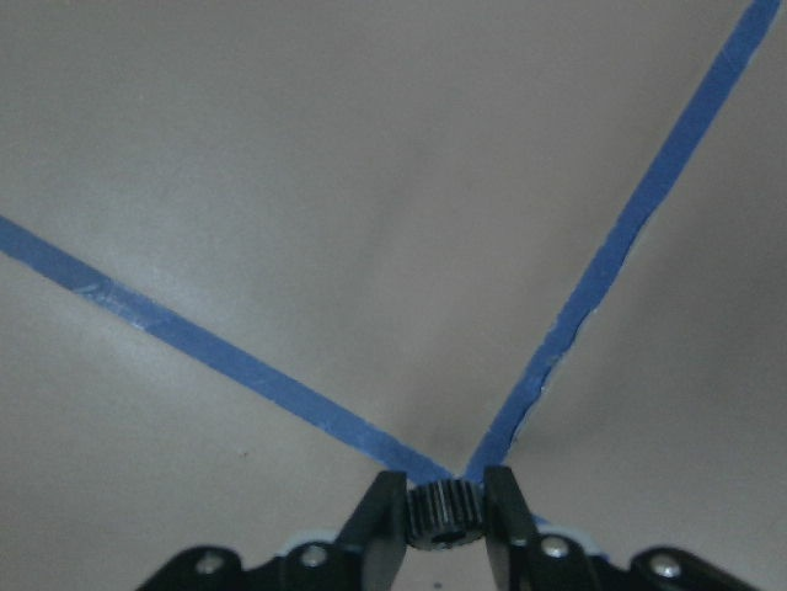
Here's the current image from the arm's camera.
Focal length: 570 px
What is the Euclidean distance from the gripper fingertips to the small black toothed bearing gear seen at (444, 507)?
around 22 millimeters
